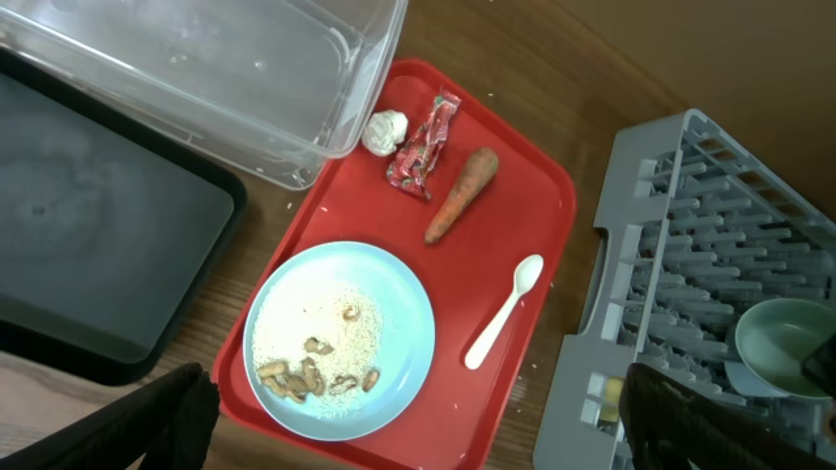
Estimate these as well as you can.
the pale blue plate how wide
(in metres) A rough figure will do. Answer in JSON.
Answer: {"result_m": 0.18}
